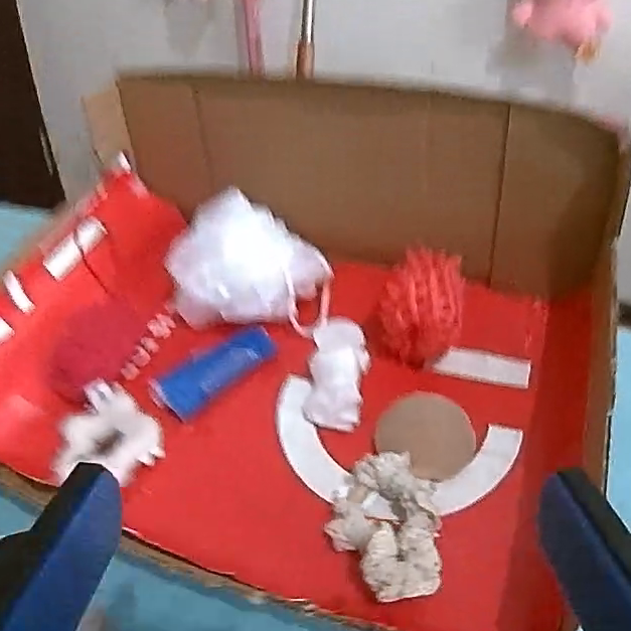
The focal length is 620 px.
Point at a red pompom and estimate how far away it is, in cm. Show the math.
Position in the image: (423, 299)
Endpoints: (381, 297), (462, 319)
Apparent size = √((462 − 381)² + (319 − 297)²) = 84 px
Actual size ≈ 4.7 cm
Depth = focal length × actual size ÷ apparent size = 620 × 4.7 ÷ 84 = 34.7 cm
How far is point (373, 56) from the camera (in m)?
1.247
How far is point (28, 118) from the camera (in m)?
1.644
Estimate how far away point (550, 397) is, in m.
0.342
